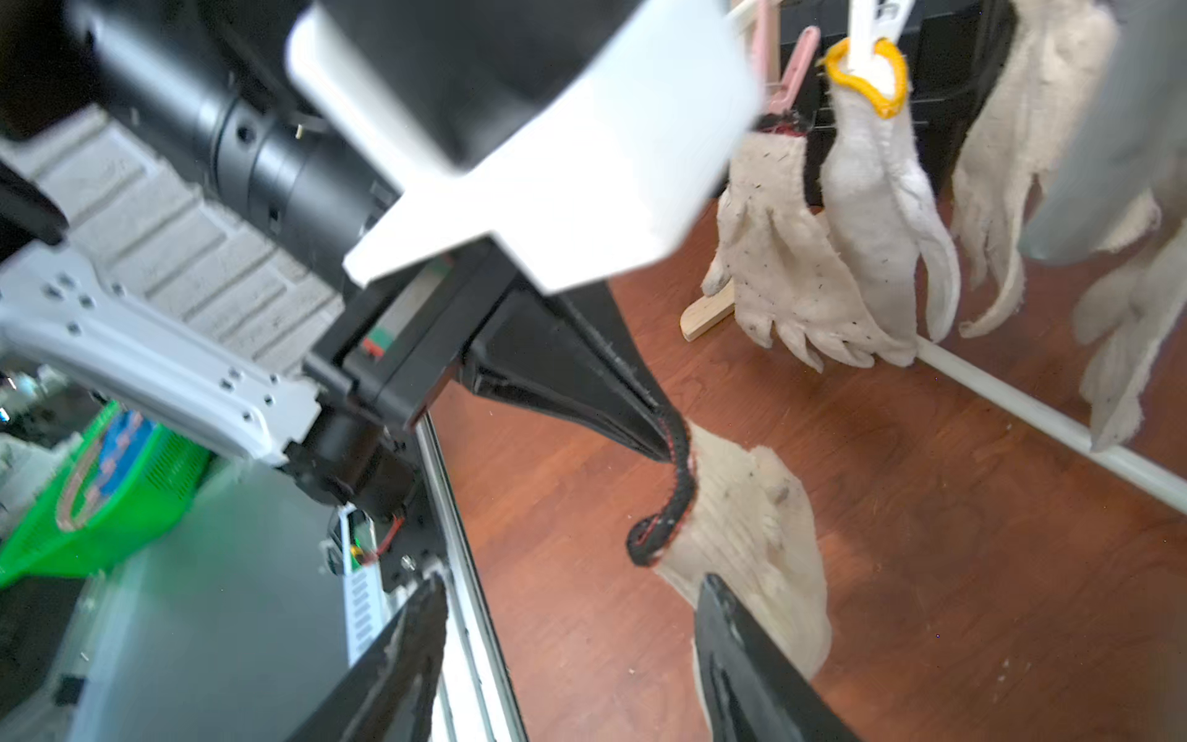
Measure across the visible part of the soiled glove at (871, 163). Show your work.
Physical span ≈ 18.0 cm
Endpoints: (839, 43), (916, 330)
Apparent span = √((916 - 839)² + (330 - 43)²) = 297 px
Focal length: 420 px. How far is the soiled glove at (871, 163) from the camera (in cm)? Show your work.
Depth = focal length · physical span / apparent span = 420 · 18.0 / 297 = 25.5 cm
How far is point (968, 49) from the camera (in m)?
0.317
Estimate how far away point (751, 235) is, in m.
0.278
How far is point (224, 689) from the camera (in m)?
0.429
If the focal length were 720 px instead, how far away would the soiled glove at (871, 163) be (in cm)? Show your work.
Depth = focal length · physical span / apparent span = 720 · 18.0 / 297 = 43.6 cm
